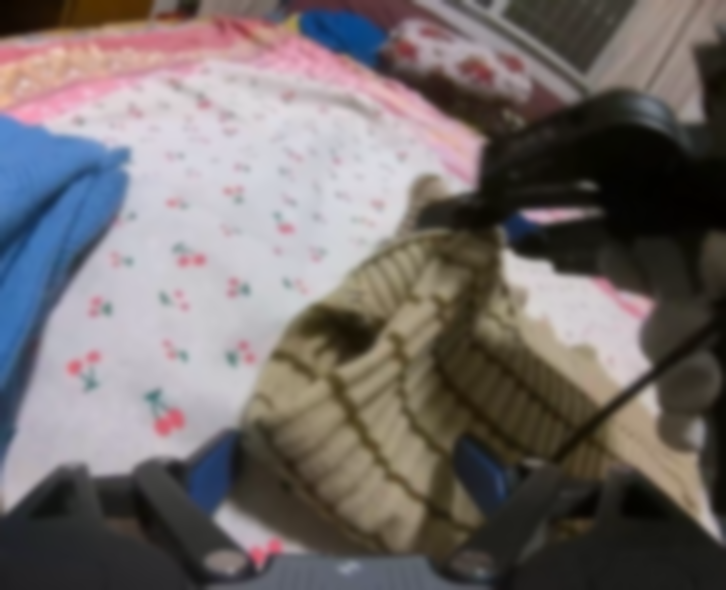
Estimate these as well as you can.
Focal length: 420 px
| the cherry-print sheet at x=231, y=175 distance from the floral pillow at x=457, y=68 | 146 cm |
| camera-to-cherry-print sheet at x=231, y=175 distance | 26 cm |
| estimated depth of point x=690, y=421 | 10 cm |
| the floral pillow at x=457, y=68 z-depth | 141 cm |
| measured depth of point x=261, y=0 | 166 cm |
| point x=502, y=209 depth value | 17 cm |
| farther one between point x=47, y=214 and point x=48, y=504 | Point x=47, y=214 |
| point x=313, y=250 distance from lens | 26 cm |
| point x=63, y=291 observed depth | 15 cm |
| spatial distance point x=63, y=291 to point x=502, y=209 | 19 cm |
